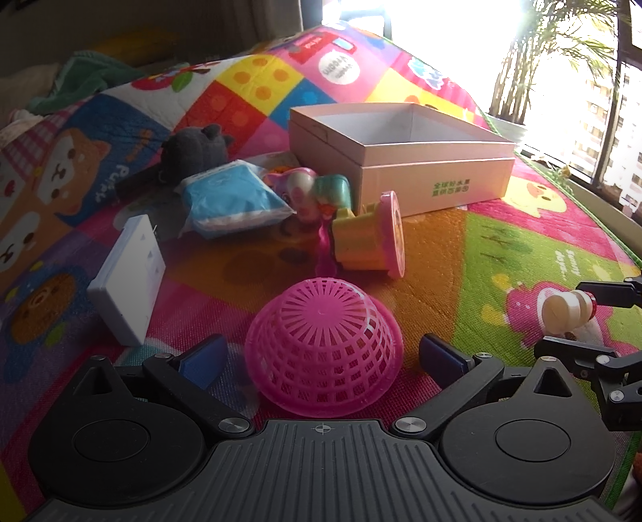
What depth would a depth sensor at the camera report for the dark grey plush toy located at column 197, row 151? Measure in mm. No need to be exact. 270 mm
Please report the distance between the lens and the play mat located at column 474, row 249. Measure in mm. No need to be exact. 224 mm
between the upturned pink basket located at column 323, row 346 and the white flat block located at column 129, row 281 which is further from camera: the white flat block
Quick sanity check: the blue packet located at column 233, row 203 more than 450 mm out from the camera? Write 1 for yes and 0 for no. 0
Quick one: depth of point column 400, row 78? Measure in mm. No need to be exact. 502 mm
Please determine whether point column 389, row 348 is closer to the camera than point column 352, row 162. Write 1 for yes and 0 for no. 1
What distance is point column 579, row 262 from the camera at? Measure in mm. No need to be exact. 209 mm
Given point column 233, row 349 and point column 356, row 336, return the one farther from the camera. point column 233, row 349
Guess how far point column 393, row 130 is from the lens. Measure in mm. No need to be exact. 410 mm
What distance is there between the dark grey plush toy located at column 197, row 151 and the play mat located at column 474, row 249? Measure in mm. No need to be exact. 274 mm
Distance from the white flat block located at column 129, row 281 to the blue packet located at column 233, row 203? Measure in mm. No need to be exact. 92 mm
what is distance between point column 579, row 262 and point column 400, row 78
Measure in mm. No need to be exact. 480 mm
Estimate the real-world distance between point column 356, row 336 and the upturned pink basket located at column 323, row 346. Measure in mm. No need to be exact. 14 mm
